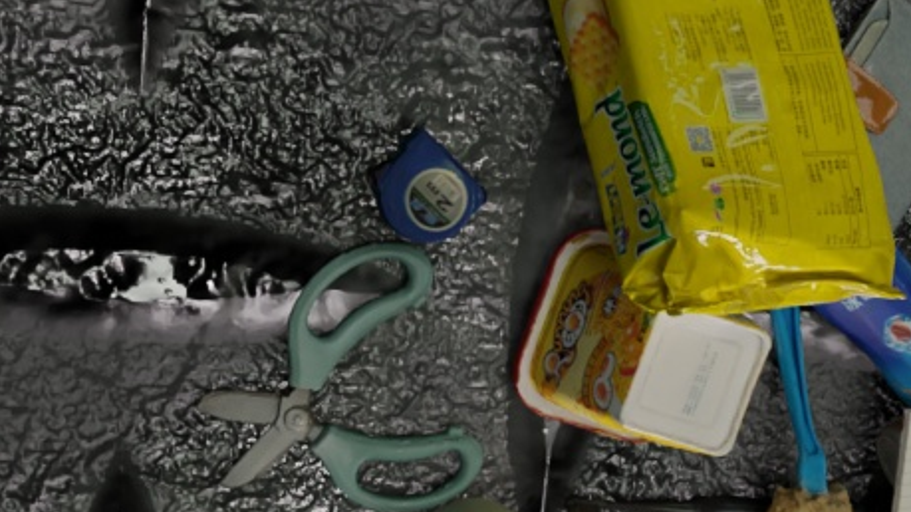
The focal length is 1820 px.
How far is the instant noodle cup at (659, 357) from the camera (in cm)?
104.5
